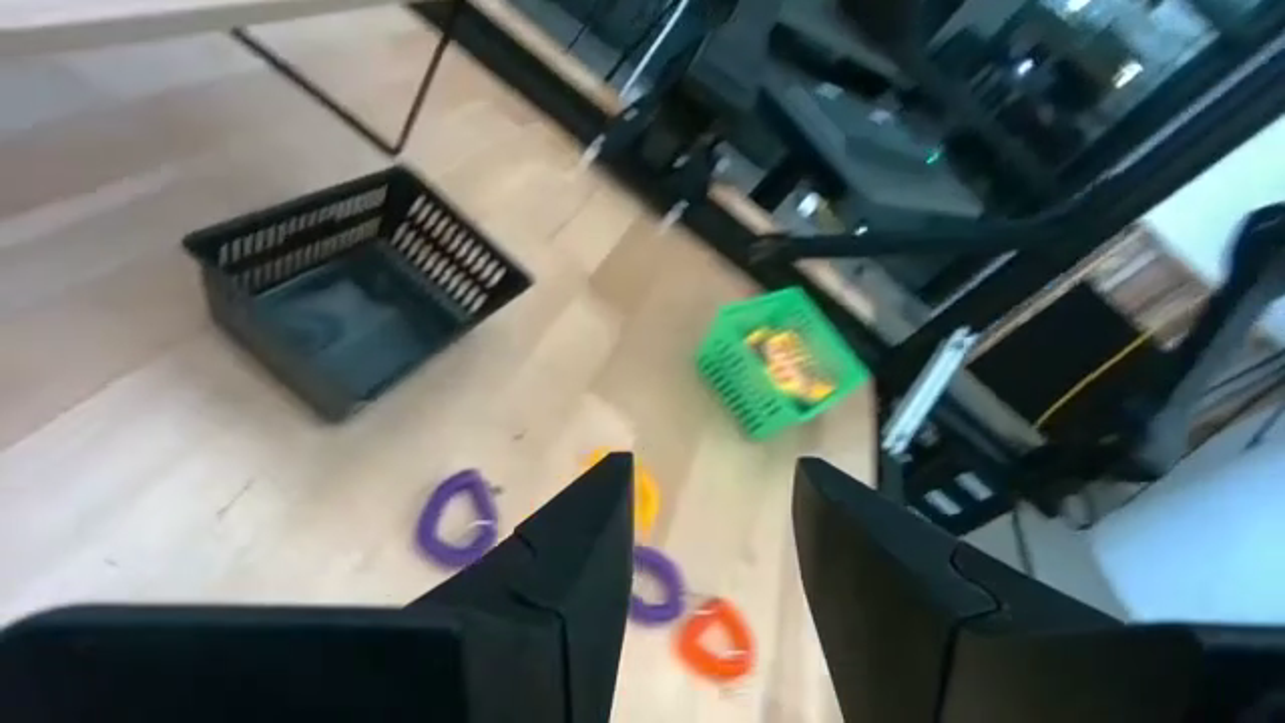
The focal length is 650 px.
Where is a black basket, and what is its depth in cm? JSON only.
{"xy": [354, 274], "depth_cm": 41.0}
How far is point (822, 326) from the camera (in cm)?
64.4
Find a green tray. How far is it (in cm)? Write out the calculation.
Pixel: (769, 412)
Edges: (732, 305), (817, 414)
Apparent size = √((817 − 732)² + (414 − 305)²) = 138 px
Actual size ≈ 12.1 cm
Distance from the camera = focal length × actual size / apparent size = 650 × 12.1 / 138 = 57.0 cm
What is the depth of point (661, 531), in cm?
43.1
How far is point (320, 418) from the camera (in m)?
0.337
